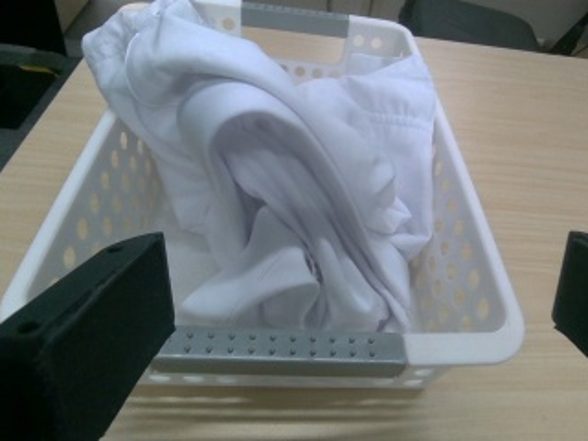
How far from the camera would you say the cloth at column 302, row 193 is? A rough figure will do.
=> 0.16 meters
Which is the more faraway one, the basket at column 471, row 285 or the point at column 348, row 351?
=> the basket at column 471, row 285
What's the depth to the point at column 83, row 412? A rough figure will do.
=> 0.06 meters
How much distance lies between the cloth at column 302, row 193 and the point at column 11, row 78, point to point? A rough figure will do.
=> 1.69 meters
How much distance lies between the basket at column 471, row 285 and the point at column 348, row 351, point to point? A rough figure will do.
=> 0.07 meters
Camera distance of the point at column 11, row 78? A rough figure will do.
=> 1.45 meters
